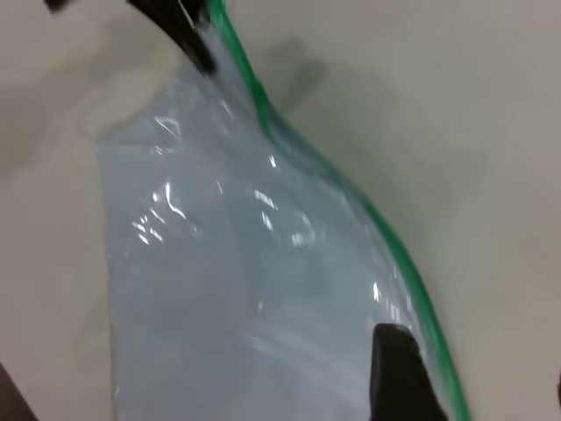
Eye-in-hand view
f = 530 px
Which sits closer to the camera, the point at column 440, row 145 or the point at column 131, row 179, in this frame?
the point at column 440, row 145

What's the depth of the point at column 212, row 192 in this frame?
43.3 centimeters

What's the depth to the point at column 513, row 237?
35.5 centimeters

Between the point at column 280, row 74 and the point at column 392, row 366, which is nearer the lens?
the point at column 392, row 366

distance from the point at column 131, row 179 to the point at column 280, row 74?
15.8 centimeters

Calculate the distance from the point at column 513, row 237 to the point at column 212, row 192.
22.5 centimeters

